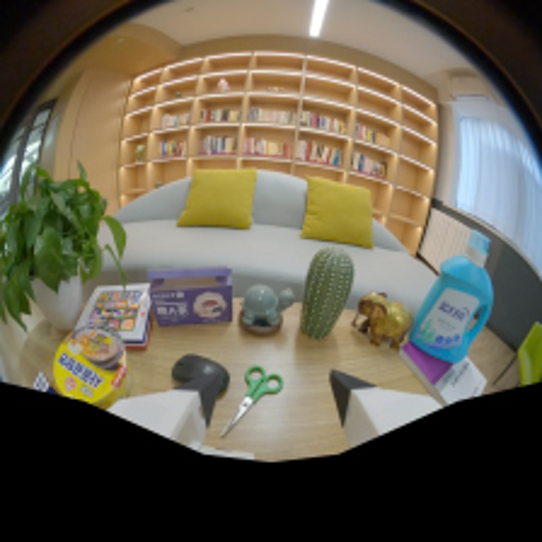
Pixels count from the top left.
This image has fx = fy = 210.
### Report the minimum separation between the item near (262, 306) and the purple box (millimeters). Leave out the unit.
26

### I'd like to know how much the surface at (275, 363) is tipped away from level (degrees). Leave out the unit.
0

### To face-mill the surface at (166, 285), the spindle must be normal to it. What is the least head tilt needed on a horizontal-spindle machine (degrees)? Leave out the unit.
15

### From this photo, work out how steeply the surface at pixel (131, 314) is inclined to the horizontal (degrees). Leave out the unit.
1

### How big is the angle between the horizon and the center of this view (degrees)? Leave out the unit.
30

